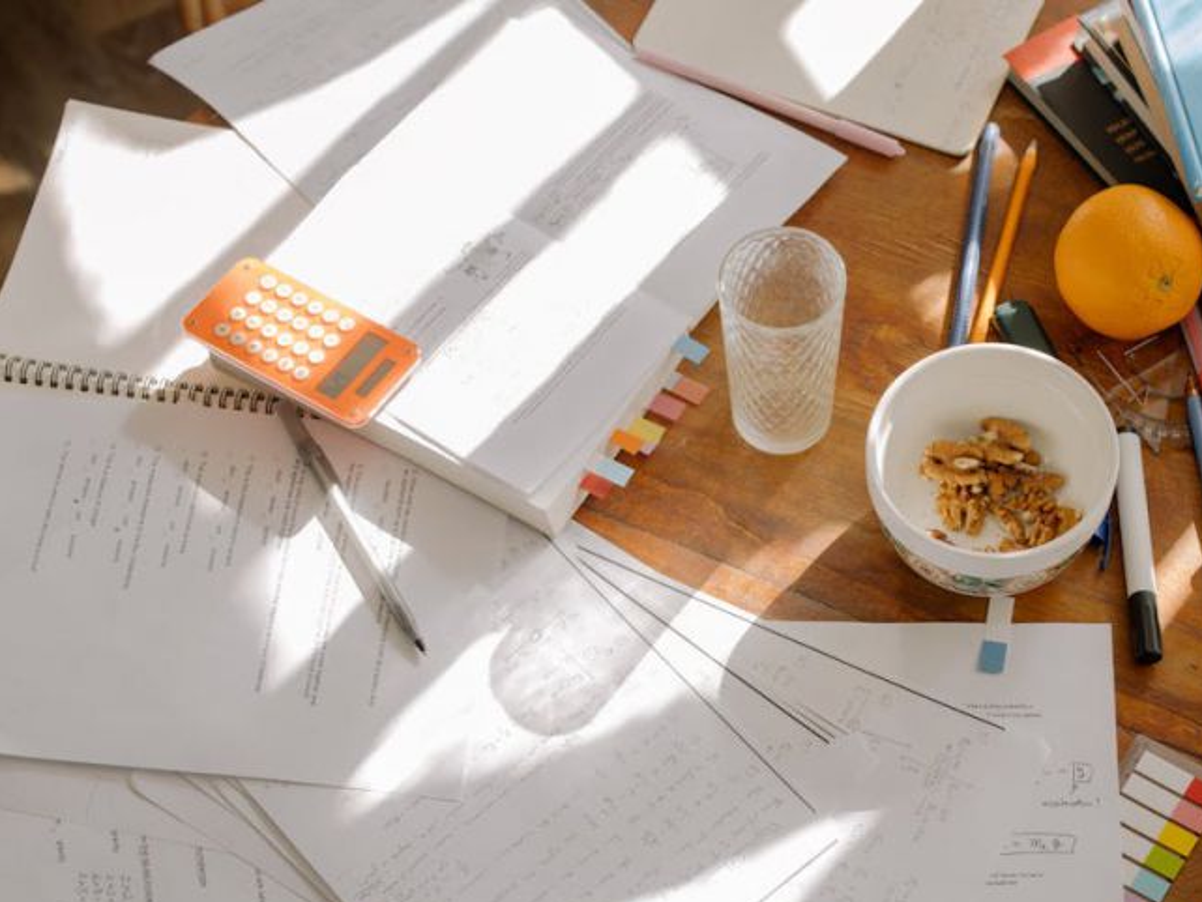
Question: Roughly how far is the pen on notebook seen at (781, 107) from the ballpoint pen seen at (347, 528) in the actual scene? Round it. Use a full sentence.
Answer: The vector from the pen on notebook seen at (781, 107) to the ballpoint pen seen at (347, 528) has a length of 31 cm.

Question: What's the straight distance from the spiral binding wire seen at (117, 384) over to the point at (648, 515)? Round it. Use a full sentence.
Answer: distance from the spiral binding wire seen at (117, 384) to the point at (648, 515) is roughly 26 cm

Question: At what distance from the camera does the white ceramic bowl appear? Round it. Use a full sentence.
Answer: The distance from the camera to the white ceramic bowl comes out to 109 cm.

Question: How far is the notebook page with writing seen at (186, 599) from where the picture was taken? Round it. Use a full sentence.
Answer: From where the picture was taken, the notebook page with writing seen at (186, 599) is about 107 cm away.

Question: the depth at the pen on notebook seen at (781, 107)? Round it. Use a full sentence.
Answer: The distance between the lens and the pen on notebook seen at (781, 107) is 121 cm.

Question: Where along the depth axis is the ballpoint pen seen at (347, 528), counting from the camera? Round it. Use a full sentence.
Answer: From where the picture was taken, the ballpoint pen seen at (347, 528) is about 108 cm away.

